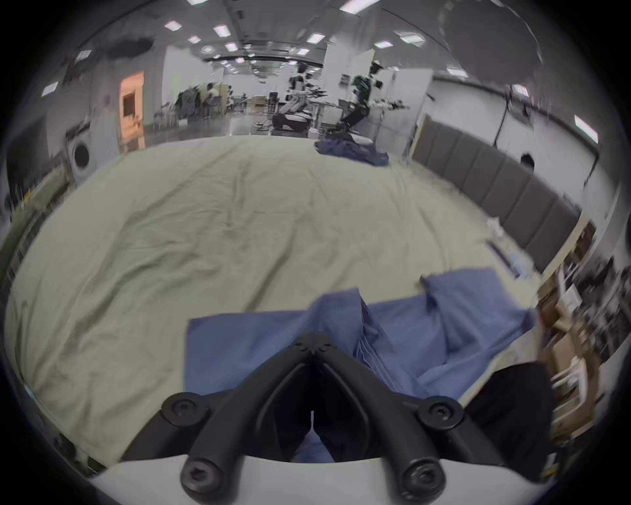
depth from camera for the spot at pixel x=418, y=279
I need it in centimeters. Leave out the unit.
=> 24.6
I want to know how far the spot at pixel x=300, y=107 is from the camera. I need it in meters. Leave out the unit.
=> 3.303
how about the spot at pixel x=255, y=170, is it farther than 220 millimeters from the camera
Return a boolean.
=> True
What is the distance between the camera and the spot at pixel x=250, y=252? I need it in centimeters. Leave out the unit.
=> 22.5
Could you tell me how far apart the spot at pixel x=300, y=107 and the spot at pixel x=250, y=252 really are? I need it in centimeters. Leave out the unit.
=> 447.3
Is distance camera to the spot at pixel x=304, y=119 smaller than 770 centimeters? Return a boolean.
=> True
